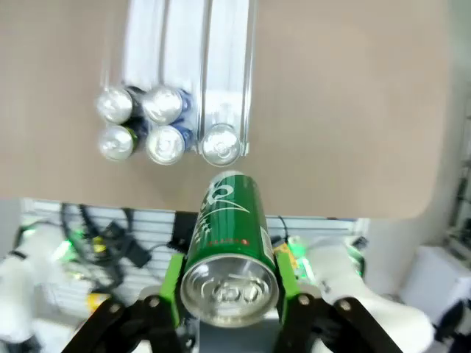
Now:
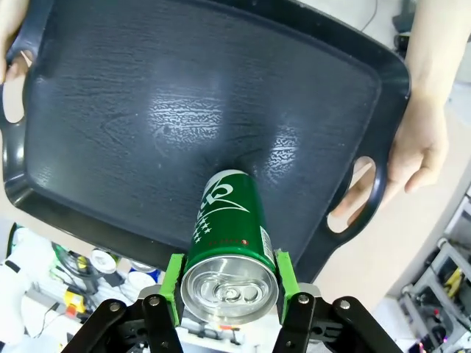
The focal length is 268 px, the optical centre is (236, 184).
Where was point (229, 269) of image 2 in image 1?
moved
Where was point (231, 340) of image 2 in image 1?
hidden
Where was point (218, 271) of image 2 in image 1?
moved
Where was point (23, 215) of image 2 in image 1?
[25, 181]
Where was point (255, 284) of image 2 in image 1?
moved
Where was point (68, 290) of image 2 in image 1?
[90, 291]
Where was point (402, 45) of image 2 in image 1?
out of view
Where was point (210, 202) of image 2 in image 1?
on the gripper
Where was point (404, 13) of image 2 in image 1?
out of view
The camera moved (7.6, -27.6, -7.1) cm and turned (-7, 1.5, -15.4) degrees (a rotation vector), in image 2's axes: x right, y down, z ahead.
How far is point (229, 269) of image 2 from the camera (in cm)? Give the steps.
Match in image 1: it moved, so can't triangulate
Depth by eye ≈ 11.3 cm
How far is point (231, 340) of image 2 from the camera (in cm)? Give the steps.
Match in image 1: hidden, so can't triangulate
Depth by eye ≈ 86.9 cm
